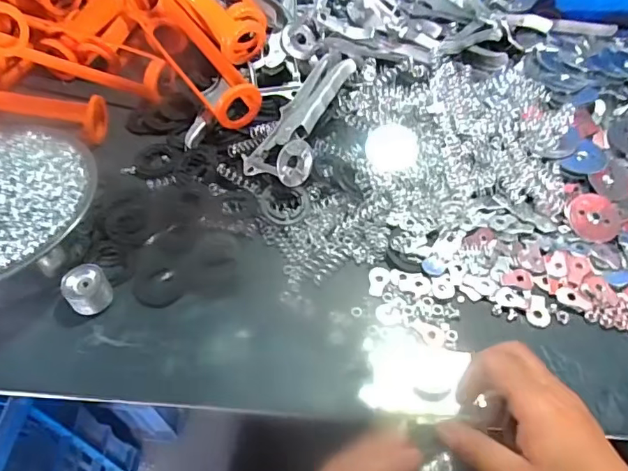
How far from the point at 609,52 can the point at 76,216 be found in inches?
23.70

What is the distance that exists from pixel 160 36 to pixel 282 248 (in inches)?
15.35

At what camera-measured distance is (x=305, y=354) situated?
40.9 centimetres

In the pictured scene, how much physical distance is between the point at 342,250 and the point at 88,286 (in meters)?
0.222

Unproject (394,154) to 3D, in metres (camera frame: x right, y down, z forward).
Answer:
(0.079, -0.080, 0.491)

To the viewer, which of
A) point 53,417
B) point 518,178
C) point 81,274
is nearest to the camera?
point 81,274

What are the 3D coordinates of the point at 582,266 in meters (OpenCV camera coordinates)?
(0.236, 0.027, 0.440)

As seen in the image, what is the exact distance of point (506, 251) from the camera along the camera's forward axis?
17.81 inches

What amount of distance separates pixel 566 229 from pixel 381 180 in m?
0.175

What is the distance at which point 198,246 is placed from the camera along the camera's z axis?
46.4 cm

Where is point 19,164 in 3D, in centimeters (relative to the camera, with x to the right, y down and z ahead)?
(-25.2, -6.1, 43.0)

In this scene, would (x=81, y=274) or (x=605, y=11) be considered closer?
(x=81, y=274)

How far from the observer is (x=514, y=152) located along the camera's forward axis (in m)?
0.475

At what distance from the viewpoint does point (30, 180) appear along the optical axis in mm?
420

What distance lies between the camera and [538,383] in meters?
0.283

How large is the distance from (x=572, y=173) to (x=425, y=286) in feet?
0.602

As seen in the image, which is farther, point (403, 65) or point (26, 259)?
point (403, 65)

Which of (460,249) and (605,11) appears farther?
(605,11)

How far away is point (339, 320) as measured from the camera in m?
0.418

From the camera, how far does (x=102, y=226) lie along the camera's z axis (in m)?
0.485

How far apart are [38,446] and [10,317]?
0.869ft

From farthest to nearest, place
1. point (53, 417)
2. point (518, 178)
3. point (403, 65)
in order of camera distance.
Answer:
point (53, 417), point (403, 65), point (518, 178)

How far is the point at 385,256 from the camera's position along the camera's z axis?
17.99 inches
